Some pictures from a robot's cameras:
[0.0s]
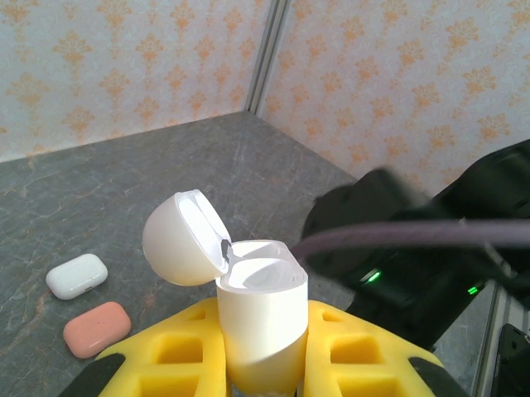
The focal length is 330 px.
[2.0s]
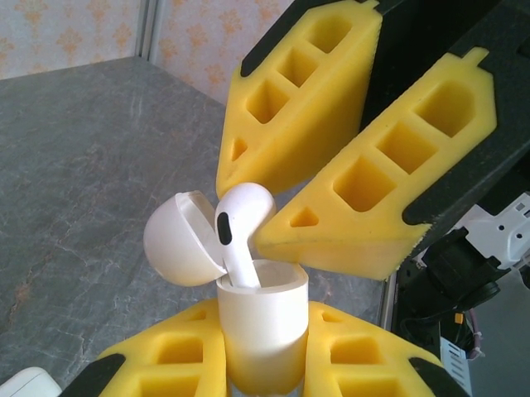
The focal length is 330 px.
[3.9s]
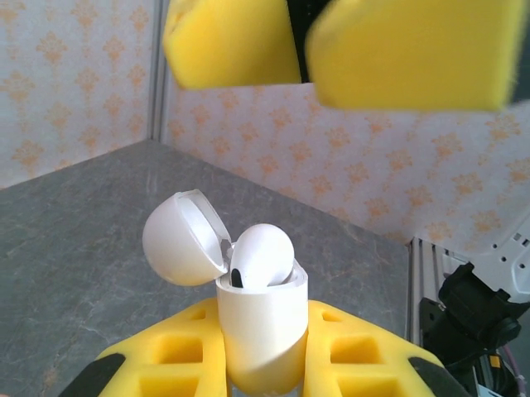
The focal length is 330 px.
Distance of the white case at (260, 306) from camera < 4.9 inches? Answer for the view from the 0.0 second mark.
yes
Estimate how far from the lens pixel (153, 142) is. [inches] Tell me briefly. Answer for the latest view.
Looks like 34.1 inches.
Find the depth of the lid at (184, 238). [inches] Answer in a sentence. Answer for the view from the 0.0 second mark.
The lid at (184, 238) sits about 2.6 inches away.
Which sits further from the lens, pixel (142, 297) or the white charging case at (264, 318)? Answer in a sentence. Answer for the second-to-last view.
Pixel (142, 297) is further.
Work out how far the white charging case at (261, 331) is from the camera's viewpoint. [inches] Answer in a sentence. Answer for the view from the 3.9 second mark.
That's 2.6 inches.
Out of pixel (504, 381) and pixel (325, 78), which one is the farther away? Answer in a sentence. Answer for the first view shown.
Pixel (325, 78) is deeper.
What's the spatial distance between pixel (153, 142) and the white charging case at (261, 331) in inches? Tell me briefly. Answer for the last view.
About 34.2 inches apart.
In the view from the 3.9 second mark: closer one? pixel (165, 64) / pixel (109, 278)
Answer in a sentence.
Pixel (109, 278) is closest.
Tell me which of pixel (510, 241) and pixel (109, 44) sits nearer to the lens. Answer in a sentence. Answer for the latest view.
Pixel (510, 241) is the nearer one.
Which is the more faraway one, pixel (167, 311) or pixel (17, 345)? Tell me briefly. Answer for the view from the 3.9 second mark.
Looks like pixel (167, 311).
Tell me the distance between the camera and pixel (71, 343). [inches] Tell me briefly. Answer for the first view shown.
12.5 inches or so.
